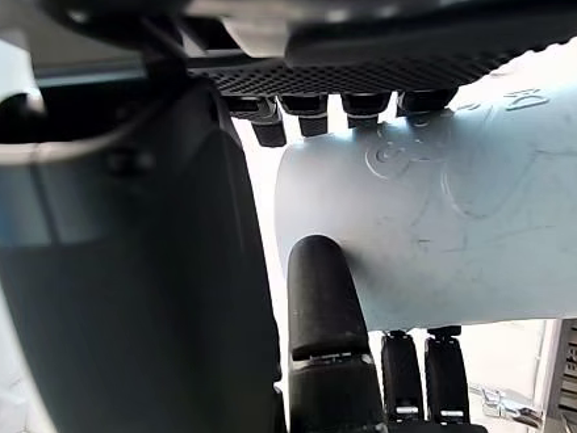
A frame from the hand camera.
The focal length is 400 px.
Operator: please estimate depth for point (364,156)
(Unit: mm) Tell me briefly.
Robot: The distance between the lens and point (364,156) is 116 millimetres.
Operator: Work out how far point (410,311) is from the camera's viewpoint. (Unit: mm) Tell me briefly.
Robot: Along the camera's viewing axis, point (410,311) is 114 millimetres out.
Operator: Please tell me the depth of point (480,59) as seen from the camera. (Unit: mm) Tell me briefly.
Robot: Seen from the camera, point (480,59) lies at a depth of 61 millimetres.
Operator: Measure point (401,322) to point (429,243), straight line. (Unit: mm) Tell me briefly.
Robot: Measured point to point, point (401,322) and point (429,243) are 28 millimetres apart.
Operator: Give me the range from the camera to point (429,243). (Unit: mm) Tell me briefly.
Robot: Along the camera's viewing axis, point (429,243) is 106 millimetres out.
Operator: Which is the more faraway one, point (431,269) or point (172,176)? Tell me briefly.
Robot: Between point (431,269) and point (172,176), the one lying at greater depth is point (431,269).
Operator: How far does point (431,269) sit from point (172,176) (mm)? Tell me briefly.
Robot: The distance of point (172,176) from point (431,269) is about 81 millimetres.
